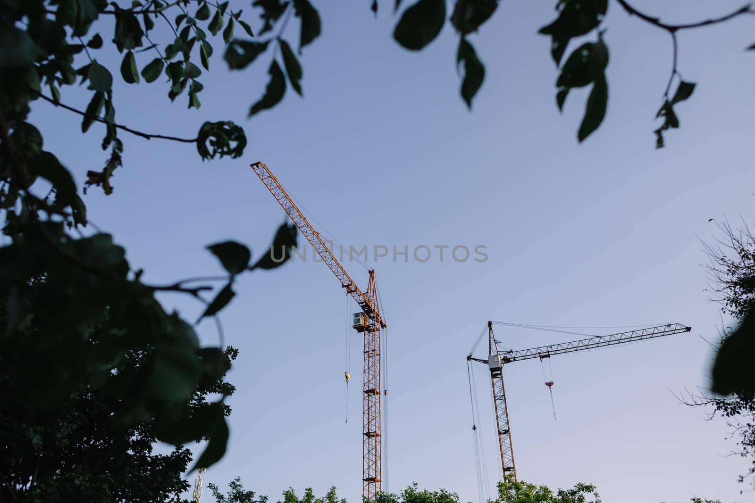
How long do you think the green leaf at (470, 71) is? Along its longest axis, the green leaf at (470, 71) measures 70 millimeters.
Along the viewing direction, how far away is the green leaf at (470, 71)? The camera's distance to the green leaf at (470, 71) comes out to 817 millimeters.
